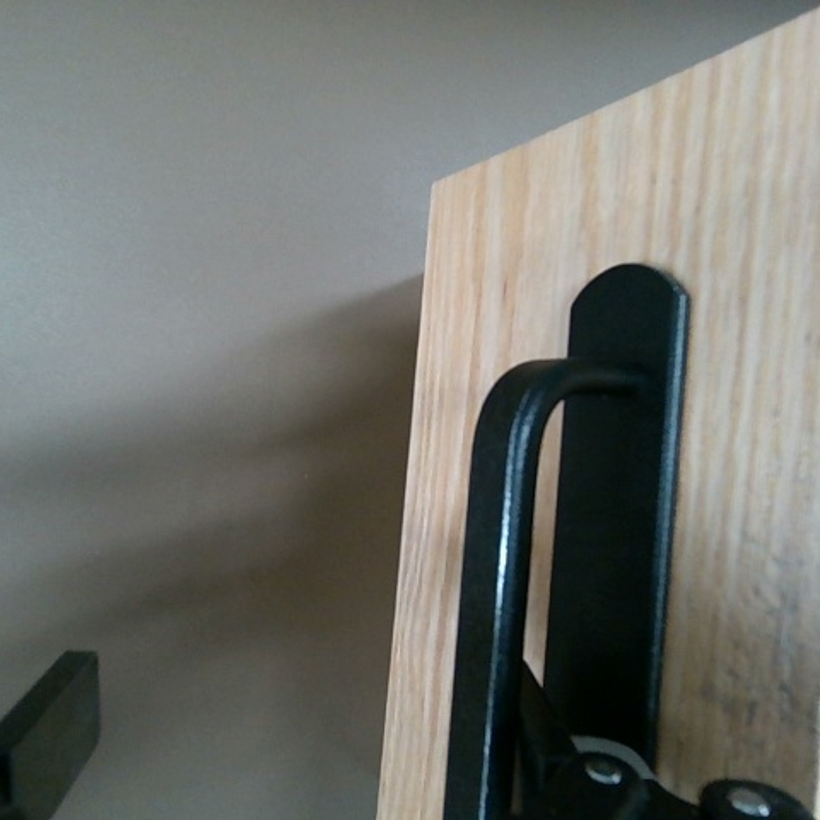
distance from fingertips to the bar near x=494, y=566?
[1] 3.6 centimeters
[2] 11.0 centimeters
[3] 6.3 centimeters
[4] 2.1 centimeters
[3]
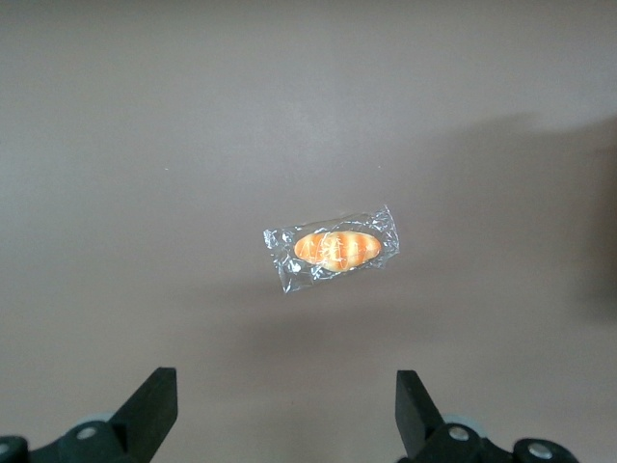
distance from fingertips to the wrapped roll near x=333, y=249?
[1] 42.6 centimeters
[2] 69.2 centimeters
[1]
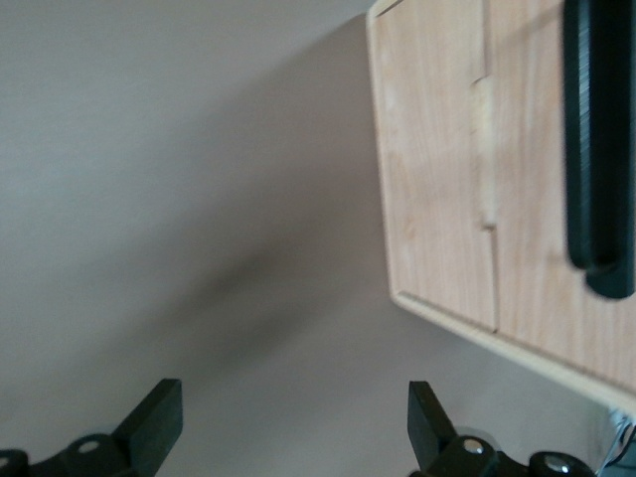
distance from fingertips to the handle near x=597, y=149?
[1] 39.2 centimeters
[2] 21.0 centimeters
[2]
